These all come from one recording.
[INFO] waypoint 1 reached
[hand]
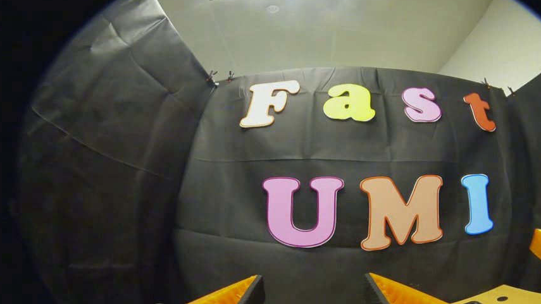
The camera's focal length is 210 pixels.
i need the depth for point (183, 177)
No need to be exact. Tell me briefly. Point (183, 177) has a depth from the camera of 0.90 m.
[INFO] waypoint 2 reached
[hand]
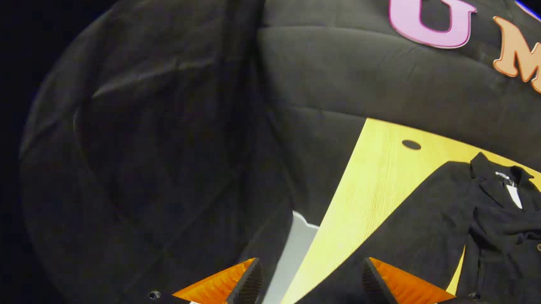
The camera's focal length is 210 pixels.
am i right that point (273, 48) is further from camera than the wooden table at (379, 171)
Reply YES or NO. YES.
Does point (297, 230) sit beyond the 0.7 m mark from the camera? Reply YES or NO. YES.
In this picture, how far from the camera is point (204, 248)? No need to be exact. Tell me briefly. Looking through the camera, point (204, 248) is about 0.48 m away.
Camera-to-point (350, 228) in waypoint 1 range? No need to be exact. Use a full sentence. Measured from the camera, point (350, 228) in waypoint 1 is 0.59 m away.
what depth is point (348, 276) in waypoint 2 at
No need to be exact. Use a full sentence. The z-distance from the camera to point (348, 276) in waypoint 2 is 0.16 m.
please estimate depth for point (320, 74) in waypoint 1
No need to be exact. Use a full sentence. The z-distance from the camera to point (320, 74) in waypoint 1 is 0.97 m.
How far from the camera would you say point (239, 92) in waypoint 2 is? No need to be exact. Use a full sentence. Point (239, 92) in waypoint 2 lies at roughly 0.59 m from the camera.
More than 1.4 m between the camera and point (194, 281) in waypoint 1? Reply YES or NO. NO.
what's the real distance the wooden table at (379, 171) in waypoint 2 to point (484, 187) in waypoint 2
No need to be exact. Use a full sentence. The distance from the wooden table at (379, 171) in waypoint 2 to point (484, 187) in waypoint 2 is 0.23 m.
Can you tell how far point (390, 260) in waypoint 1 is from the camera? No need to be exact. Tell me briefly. Point (390, 260) in waypoint 1 is at a depth of 0.50 m.
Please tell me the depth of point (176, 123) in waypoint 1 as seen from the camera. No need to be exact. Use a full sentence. From where the picture was taken, point (176, 123) in waypoint 1 is about 0.86 m away.
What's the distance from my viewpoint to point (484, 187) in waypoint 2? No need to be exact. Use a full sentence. Along the camera's viewing axis, point (484, 187) in waypoint 2 is 0.21 m out.
